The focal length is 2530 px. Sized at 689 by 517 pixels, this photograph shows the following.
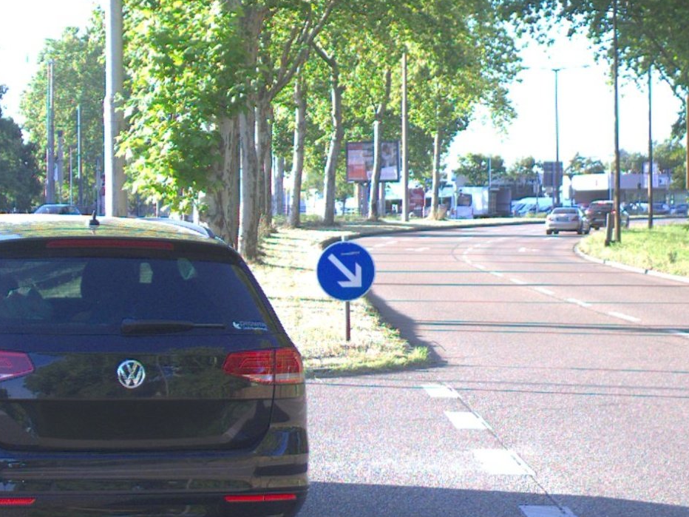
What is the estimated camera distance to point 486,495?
13529 millimetres

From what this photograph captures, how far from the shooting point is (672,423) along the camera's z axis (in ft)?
60.5

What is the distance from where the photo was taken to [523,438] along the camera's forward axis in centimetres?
1696

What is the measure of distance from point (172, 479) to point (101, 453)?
0.28 meters

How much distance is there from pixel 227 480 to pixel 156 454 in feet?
1.00

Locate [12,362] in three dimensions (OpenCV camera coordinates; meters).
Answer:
(-1.24, 0.38, 9.46)

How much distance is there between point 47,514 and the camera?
9.41m

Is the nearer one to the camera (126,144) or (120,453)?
(120,453)

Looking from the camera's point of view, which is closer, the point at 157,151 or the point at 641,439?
the point at 641,439

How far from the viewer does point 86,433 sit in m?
9.12

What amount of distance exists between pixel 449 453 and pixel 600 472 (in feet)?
4.46

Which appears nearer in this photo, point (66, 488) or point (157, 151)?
point (66, 488)

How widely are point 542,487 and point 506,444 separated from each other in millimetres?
2468

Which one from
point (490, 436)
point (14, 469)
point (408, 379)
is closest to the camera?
point (14, 469)

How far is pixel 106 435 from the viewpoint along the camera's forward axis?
9.48 meters

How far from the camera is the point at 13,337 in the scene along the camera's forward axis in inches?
371

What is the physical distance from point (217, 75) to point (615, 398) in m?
16.2

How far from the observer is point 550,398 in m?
20.9

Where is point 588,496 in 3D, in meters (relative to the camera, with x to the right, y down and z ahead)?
(1.31, 1.26, 13.58)

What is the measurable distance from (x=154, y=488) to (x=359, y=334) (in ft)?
58.1

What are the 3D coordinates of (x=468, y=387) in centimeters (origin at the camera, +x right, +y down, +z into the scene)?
(106, 110, 2175)

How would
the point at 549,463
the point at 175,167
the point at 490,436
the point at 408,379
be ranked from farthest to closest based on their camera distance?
the point at 175,167, the point at 408,379, the point at 490,436, the point at 549,463

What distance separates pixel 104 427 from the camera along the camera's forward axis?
9495 mm
